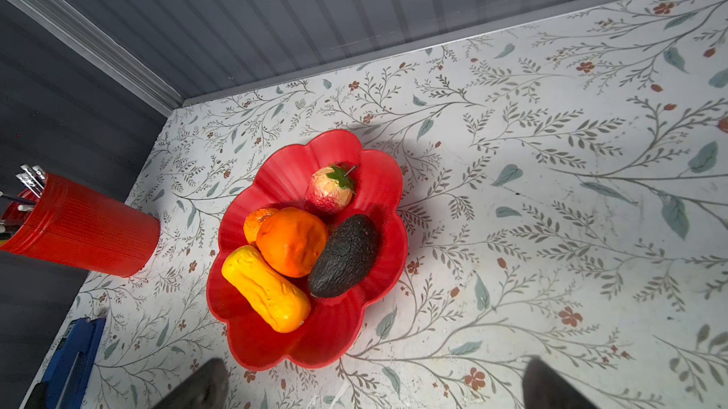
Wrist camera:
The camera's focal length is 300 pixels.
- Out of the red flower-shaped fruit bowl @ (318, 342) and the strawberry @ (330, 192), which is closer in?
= red flower-shaped fruit bowl
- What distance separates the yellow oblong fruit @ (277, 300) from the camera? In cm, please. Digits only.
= 30.2
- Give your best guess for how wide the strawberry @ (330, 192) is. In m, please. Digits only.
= 0.054
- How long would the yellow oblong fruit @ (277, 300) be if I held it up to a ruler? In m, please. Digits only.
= 0.110
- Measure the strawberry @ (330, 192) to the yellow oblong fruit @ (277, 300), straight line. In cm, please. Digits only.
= 12.0
